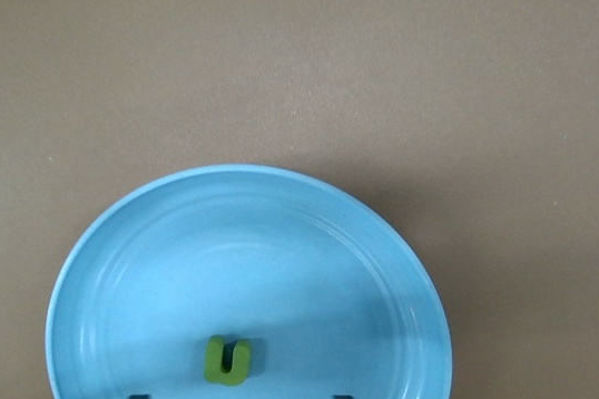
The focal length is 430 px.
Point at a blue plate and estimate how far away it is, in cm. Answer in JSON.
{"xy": [131, 268], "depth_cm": 21.9}
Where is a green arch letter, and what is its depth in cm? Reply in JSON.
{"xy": [228, 361], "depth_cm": 22.7}
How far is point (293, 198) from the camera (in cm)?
19.8
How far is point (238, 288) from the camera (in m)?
0.22
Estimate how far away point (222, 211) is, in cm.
20.8
